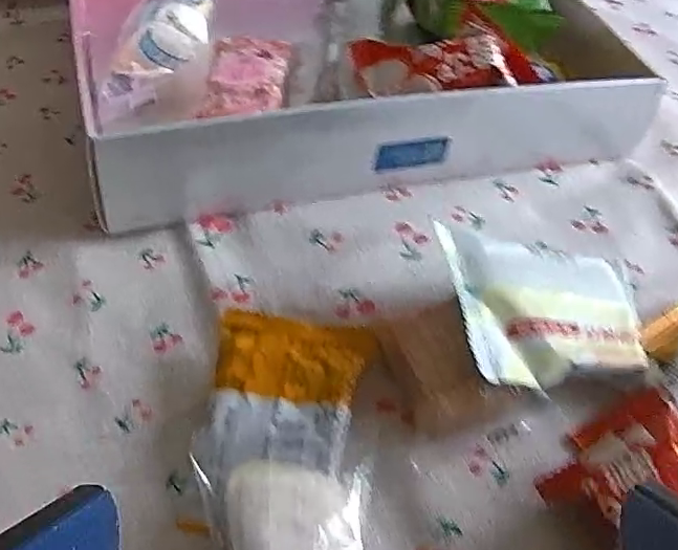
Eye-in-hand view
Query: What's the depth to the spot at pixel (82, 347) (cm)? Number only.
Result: 26.0
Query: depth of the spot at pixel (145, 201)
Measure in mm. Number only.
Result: 287
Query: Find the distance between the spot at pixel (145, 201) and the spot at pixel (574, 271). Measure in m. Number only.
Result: 0.160
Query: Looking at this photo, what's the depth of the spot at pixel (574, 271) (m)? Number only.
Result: 0.267
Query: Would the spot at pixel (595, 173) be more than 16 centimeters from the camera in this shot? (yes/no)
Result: Yes
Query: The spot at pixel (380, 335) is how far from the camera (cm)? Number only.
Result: 24.9
